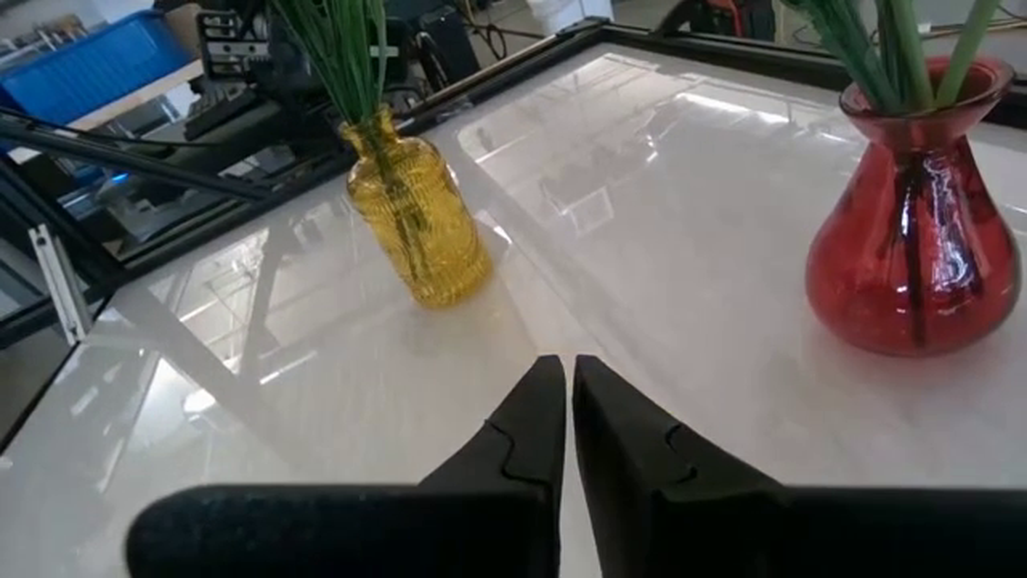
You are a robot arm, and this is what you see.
- If the yellow vase at <405, 193> stays put and the red vase at <915, 256> is nudged so they touch, which way is the red vase at <915, 256> nudged, right or left, as the camera sees it?
- Left.
- Trimming a strip off just one side edge, which side, right or left, would you crop to cut out the yellow vase at <405, 193> but keep the red vase at <915, 256>?
- Left.
- Dragging both straight at the camera, does the yellow vase at <405, 193> reach it after the red vase at <915, 256>?
- Yes.
